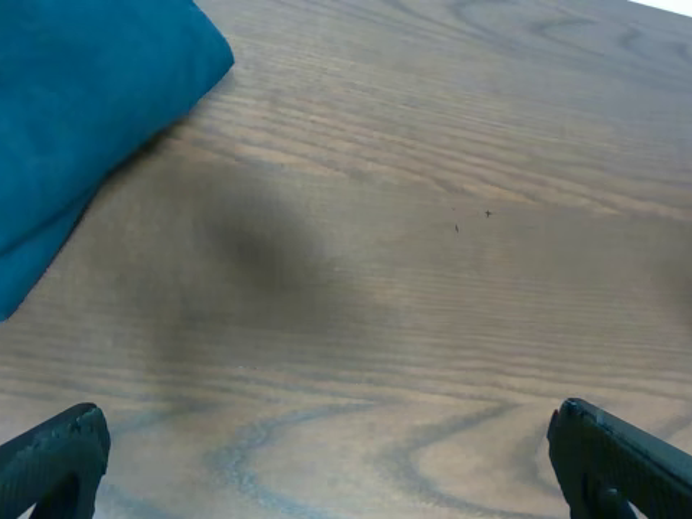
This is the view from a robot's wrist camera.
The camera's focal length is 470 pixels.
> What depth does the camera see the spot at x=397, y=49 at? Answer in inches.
18.5 in
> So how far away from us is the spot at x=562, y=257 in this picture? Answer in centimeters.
42.0 cm
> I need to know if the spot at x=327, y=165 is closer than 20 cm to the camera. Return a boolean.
false
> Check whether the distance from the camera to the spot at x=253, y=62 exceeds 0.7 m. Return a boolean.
false
